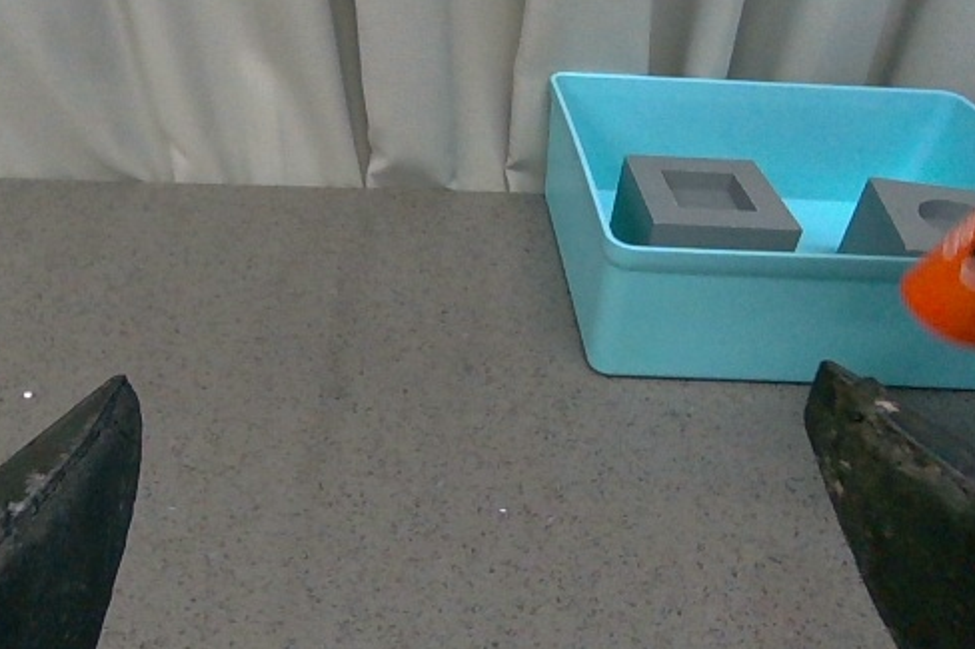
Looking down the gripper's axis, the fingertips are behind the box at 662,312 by 295 millimetres.
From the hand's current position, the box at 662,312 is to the right.
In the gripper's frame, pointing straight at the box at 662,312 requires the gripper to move down.
